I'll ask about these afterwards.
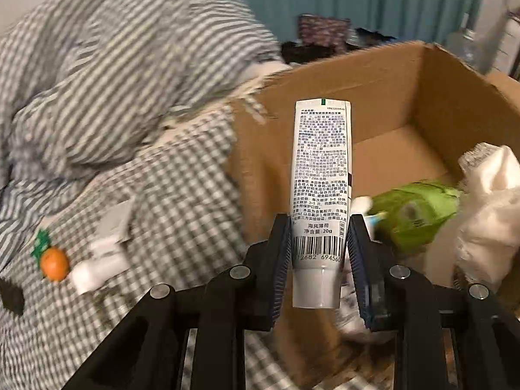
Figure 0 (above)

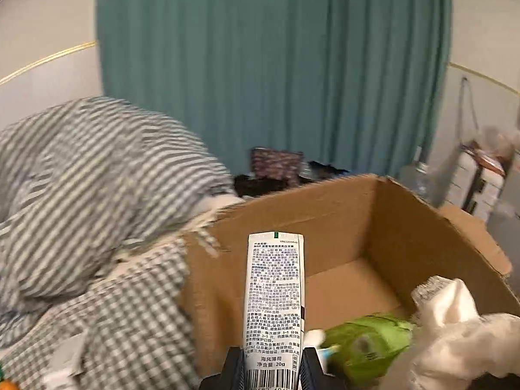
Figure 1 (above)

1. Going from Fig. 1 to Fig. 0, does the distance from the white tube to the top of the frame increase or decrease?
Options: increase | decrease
decrease
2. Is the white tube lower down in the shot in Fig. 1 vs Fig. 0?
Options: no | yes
yes
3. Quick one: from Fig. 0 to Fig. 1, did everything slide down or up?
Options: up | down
down
